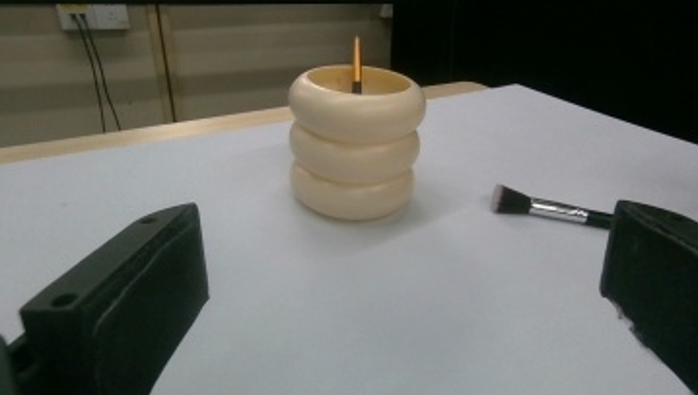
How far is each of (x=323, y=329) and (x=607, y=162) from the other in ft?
1.261

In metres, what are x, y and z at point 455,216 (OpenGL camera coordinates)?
(0.087, -0.016, -0.341)

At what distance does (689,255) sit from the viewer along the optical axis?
64mm

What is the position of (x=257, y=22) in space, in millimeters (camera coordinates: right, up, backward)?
(-328, 632, -1519)

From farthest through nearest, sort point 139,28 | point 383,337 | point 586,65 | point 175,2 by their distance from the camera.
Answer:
point 139,28 > point 586,65 > point 175,2 > point 383,337

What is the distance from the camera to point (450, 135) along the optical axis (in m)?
0.491

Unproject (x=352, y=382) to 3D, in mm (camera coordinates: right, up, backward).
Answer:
(2, -90, -208)

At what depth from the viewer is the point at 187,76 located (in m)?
1.468

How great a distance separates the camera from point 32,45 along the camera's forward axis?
3.857 feet

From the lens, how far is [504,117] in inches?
21.82

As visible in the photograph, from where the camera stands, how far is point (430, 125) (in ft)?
1.693

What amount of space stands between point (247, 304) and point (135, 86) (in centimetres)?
136.0

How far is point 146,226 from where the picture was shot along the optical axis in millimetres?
76

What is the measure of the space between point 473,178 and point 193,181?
0.837 ft

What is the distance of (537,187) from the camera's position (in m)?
0.393

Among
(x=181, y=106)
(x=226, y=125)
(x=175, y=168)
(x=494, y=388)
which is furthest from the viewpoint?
(x=181, y=106)

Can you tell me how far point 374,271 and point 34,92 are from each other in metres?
1.367

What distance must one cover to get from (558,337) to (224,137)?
0.356 meters

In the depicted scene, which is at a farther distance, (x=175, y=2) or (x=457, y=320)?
(x=175, y=2)

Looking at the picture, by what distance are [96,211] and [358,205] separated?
0.644 ft

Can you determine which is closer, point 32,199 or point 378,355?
point 378,355

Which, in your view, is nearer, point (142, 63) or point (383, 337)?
point (383, 337)

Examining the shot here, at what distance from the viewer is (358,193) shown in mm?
308
